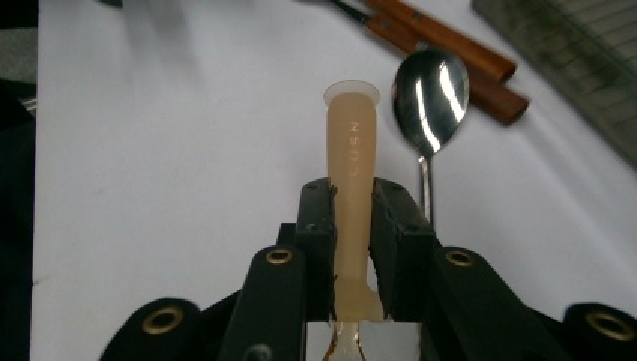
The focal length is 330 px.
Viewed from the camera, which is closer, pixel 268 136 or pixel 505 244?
pixel 505 244

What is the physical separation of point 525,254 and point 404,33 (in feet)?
0.412

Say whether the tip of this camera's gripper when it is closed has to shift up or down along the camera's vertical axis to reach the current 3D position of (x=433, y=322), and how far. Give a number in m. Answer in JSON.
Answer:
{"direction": "down", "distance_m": 0.023}

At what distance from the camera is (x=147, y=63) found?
0.200m

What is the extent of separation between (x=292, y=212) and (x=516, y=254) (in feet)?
0.306

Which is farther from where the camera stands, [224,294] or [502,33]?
[502,33]

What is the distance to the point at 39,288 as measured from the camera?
13.9 cm

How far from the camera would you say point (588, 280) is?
123mm

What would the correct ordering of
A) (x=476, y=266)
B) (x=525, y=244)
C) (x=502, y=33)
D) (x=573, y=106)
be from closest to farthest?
(x=476, y=266)
(x=525, y=244)
(x=573, y=106)
(x=502, y=33)

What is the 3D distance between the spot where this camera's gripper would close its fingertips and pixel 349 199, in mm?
22

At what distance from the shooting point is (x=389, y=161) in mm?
154

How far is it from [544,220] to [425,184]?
5.0 cm

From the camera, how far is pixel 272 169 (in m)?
0.157

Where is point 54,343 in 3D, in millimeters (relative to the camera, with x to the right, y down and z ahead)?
(-104, 64, 128)

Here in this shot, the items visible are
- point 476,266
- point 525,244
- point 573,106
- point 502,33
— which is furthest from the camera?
point 502,33

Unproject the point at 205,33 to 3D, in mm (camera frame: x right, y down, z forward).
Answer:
(-72, -94, 208)

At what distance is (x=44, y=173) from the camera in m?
0.168

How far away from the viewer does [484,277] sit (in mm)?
62

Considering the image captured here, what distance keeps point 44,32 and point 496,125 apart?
29.3 centimetres

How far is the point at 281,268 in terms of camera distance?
0.216 feet

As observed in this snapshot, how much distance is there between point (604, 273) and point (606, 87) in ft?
0.256

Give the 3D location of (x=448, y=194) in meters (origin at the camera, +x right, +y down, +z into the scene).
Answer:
(0.057, 0.006, 0.144)

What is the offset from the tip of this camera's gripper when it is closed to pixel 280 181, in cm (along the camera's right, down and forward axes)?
(-2.7, -0.6, 4.2)

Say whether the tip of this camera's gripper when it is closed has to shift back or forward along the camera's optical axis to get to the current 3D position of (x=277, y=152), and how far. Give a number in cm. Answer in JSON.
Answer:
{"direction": "forward", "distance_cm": 4.9}

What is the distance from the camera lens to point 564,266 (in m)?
0.126
